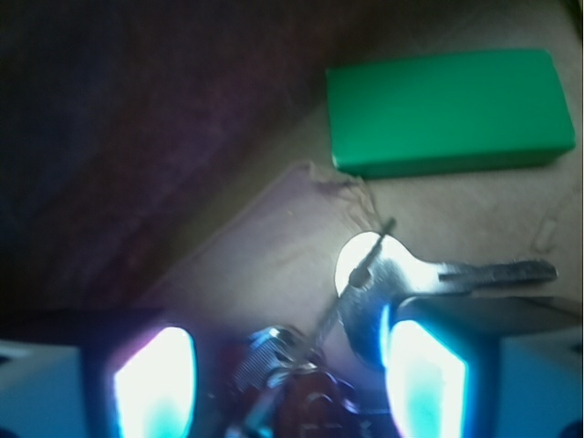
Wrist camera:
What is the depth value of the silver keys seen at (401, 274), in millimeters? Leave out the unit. 76
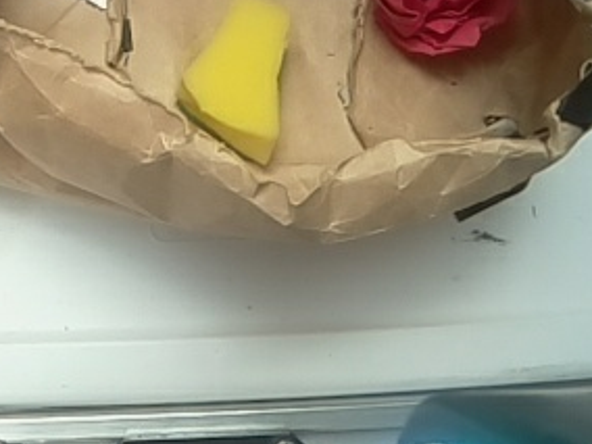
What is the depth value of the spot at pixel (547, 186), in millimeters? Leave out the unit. 319
